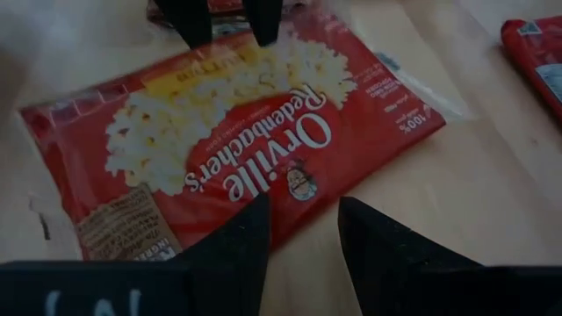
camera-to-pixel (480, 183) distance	12 cm
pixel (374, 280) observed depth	8 cm
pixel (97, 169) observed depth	11 cm
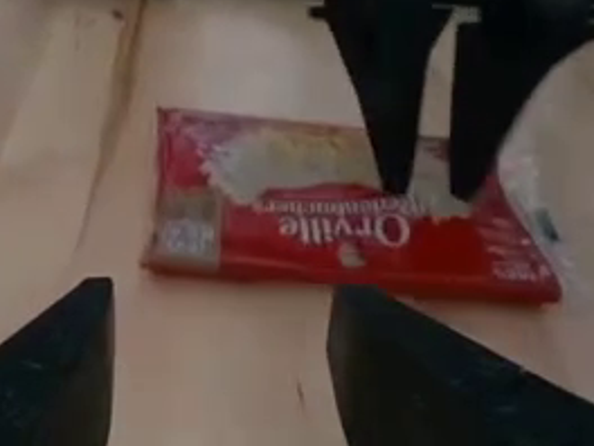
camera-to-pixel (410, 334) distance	9 cm
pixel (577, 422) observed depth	7 cm
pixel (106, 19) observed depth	44 cm
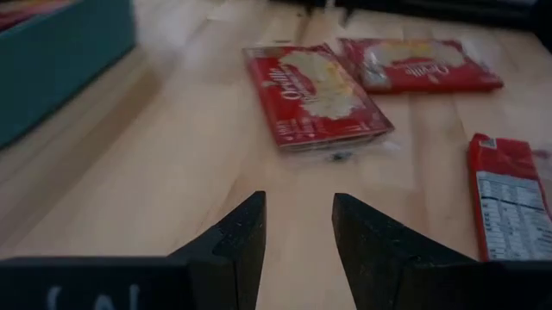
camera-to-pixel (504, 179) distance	21 cm
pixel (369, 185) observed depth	22 cm
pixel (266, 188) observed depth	21 cm
